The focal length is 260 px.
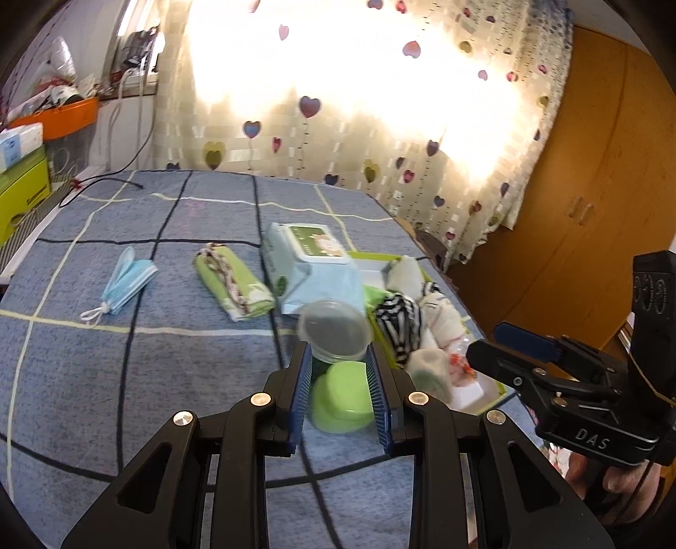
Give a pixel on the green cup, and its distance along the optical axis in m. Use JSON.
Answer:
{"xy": [343, 396], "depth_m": 0.185}

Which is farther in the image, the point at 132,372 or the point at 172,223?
the point at 172,223

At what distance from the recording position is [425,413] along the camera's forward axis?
71 mm

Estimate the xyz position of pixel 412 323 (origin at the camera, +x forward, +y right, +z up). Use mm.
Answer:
(303, 92, -49)

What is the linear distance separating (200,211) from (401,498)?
1.654 feet

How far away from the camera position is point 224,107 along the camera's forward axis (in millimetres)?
477

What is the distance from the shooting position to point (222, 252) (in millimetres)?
294

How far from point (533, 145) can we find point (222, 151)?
1.09 metres

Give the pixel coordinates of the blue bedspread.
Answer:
(85, 379)

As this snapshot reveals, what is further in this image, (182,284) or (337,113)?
(337,113)

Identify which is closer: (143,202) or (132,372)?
(132,372)

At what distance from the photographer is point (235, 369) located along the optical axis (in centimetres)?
22.9

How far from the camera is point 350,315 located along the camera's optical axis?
0.26 metres

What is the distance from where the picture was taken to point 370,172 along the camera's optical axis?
77.1 centimetres

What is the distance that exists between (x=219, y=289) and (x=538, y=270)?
107.3cm

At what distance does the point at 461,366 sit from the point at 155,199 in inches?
22.59

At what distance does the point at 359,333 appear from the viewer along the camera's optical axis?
24.1 cm

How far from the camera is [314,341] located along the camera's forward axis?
218 mm

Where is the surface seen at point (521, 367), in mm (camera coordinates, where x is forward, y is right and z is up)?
(110, 101, -46)
